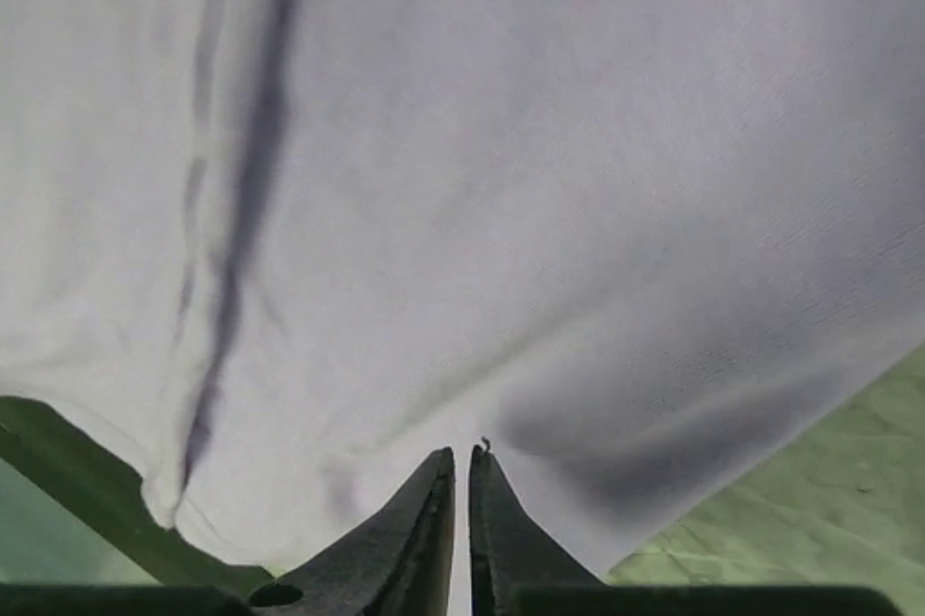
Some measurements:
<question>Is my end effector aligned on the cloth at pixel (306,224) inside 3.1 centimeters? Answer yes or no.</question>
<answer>no</answer>
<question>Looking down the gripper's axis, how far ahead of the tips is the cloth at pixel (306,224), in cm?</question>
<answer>about 3.8 centimeters</answer>
